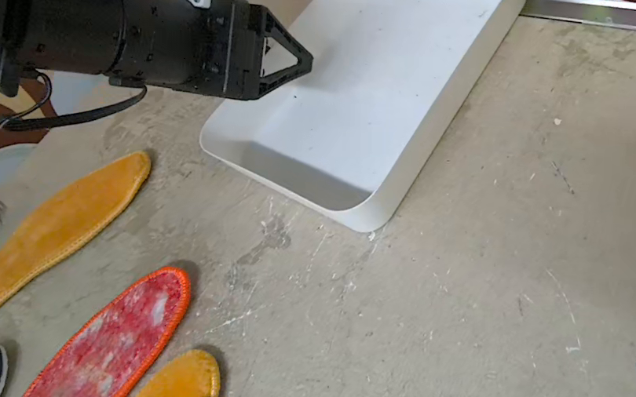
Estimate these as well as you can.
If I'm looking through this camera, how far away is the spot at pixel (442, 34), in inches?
About 17.9 in.

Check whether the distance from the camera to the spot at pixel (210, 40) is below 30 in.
Yes.

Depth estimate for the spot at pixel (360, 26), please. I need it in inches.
About 20.4 in.

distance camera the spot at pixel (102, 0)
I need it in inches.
About 13.5 in.

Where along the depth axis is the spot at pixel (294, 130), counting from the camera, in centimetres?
About 48.4 cm.

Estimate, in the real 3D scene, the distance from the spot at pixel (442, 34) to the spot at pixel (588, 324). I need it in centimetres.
About 27.2 cm.

